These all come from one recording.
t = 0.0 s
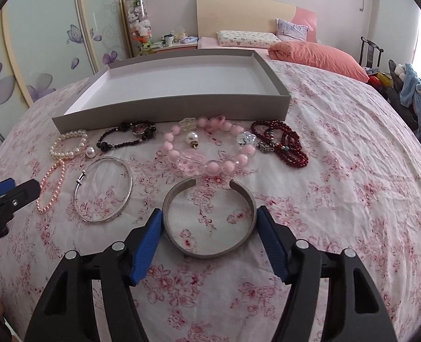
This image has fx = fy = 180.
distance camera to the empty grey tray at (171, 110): 176 mm
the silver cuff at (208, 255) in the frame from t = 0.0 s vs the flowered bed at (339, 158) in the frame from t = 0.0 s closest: The silver cuff
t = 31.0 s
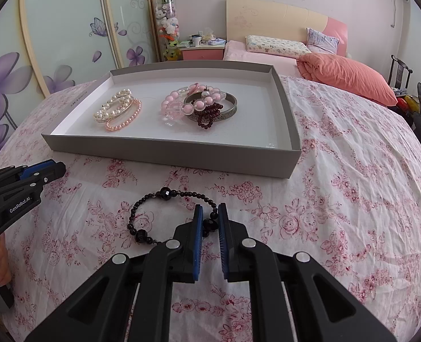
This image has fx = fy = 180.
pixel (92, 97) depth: 256 mm
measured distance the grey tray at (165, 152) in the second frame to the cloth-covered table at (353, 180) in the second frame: 187 mm
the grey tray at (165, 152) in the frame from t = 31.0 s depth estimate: 141 mm
